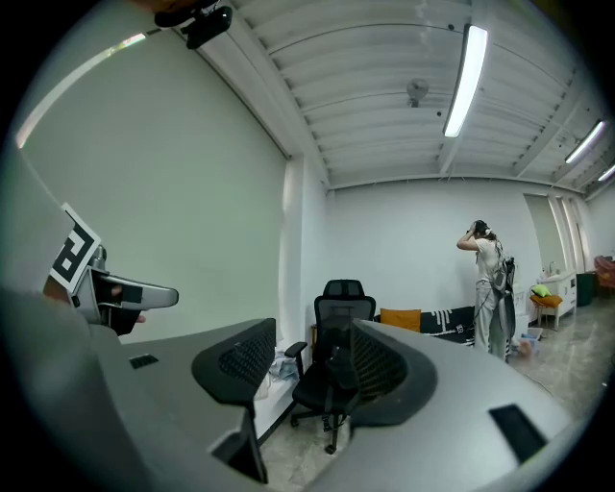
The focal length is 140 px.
Q: In three-dimensional space, how far apart are point (320,182) and the chair at (340,307), in centimeters?
A: Going straight from point (320,182) to the chair at (340,307) covers 191 cm.
Q: Checking: how far is the bag at (334,373) from point (364,231), in centimeters?
A: The vector from the bag at (334,373) to point (364,231) has a length of 199 cm.
Q: How far does the camera sit from the chair at (340,307), in centimeters?
A: In camera coordinates, the chair at (340,307) has a depth of 123 cm.
